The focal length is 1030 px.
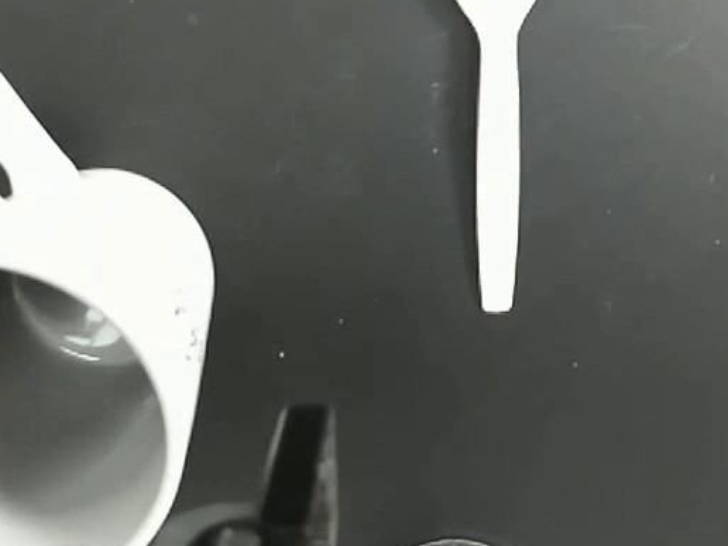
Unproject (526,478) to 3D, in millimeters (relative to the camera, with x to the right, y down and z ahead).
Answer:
(59, 75, 371)

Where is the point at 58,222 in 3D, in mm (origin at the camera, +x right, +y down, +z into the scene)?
(-72, -12, 250)

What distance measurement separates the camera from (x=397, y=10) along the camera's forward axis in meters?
0.324

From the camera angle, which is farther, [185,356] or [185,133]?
[185,133]

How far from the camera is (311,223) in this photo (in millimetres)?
343

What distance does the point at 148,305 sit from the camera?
0.234 meters

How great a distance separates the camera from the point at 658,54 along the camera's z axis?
0.328 metres

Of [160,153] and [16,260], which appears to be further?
[160,153]

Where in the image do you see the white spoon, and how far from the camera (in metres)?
[501, 78], 0.323 metres

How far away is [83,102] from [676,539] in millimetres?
260

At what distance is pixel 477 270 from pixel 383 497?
0.091 meters

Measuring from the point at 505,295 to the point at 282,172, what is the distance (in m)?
0.085

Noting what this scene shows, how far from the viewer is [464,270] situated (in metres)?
0.348

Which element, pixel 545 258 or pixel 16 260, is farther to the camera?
pixel 545 258

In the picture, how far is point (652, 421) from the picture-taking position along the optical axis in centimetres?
36.5

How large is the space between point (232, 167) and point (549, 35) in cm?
10.9

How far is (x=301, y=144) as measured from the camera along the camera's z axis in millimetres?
335

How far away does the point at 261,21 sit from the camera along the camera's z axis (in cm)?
32.4
